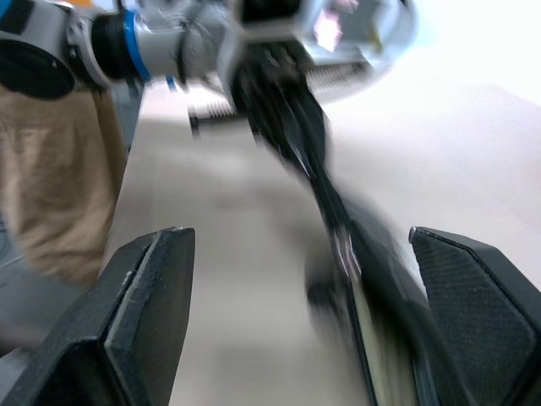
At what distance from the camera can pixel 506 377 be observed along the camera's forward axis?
2.51 inches

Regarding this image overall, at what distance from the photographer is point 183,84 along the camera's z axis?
28.6 cm

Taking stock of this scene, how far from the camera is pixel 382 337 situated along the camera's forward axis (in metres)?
0.119

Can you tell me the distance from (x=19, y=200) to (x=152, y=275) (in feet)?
2.474

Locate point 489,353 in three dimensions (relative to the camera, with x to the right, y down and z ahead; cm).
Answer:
(4.6, 3.1, 6.8)

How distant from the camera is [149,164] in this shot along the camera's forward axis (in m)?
0.323

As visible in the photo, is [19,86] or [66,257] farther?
[66,257]

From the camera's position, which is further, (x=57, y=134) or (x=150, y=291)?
(x=57, y=134)

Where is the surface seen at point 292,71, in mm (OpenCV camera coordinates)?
(14, -75, 187)

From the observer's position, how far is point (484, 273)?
0.070 meters

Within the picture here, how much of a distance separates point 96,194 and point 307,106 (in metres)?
0.685

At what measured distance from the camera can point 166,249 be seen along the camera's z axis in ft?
0.248

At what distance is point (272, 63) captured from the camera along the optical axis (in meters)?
0.185

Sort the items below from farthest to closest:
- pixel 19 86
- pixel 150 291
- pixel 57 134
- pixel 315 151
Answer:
pixel 57 134, pixel 19 86, pixel 315 151, pixel 150 291

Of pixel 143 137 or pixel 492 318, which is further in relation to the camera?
pixel 143 137

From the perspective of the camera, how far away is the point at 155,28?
0.854 feet

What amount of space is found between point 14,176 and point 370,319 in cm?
72.4

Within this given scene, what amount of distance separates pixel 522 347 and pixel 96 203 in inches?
31.88

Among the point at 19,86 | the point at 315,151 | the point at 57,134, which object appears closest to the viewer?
the point at 315,151

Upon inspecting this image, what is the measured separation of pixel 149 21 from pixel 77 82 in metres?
0.086

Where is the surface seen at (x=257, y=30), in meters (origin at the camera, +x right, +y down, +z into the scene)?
(-0.006, -0.094, 0.178)

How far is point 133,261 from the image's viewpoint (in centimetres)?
7.0
